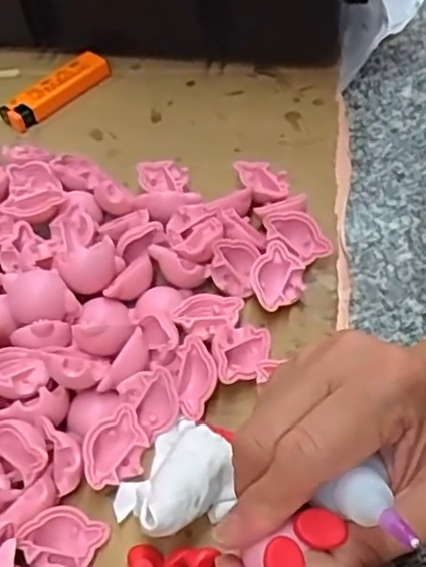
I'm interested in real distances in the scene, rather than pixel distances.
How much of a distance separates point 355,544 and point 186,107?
33.8 centimetres

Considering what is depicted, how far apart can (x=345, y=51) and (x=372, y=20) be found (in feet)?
0.133

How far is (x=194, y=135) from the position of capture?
465 mm

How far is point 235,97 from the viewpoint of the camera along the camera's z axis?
48.8 cm

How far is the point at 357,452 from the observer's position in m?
0.218

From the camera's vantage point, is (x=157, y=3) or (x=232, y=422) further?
(x=157, y=3)

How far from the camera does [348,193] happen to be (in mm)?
420

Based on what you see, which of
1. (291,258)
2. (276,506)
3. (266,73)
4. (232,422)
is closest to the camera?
(276,506)

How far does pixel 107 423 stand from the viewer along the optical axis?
300 millimetres

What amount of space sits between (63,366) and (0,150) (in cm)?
18.5

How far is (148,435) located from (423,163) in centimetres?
24.7

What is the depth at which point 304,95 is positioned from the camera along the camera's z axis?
48.3 centimetres

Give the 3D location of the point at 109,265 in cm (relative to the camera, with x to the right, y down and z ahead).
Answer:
(-5.3, -0.9, 36.0)

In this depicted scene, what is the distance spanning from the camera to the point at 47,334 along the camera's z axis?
1.080ft

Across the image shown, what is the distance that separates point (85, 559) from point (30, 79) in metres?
0.367

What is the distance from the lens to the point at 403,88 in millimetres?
490

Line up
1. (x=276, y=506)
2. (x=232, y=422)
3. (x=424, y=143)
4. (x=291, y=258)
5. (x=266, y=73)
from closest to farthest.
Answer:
(x=276, y=506)
(x=232, y=422)
(x=291, y=258)
(x=424, y=143)
(x=266, y=73)

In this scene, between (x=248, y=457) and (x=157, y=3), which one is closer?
(x=248, y=457)

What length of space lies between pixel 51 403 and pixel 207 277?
0.346 feet

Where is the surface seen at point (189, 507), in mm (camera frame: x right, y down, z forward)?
(-9, 89, 266)

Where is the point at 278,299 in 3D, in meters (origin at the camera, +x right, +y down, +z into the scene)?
(0.033, 0.009, 0.352)

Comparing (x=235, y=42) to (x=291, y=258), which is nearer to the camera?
(x=291, y=258)

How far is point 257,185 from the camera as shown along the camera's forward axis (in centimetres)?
42.3
